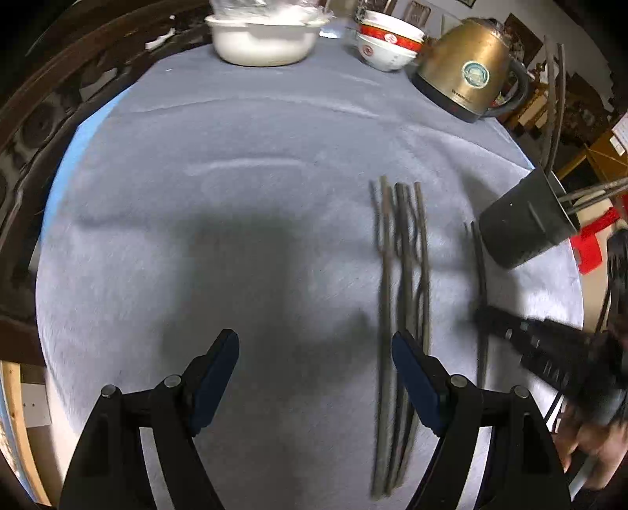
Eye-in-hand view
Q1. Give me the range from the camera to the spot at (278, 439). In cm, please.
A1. Around 11.5cm.

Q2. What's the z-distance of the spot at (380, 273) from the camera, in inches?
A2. Around 6.4in.

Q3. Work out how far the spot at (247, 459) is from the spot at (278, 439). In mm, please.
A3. Around 24mm.

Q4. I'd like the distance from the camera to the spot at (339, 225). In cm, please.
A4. Around 17.1cm.

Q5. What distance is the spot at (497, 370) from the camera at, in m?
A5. Around 0.158m.

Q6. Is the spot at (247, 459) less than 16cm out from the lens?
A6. Yes.

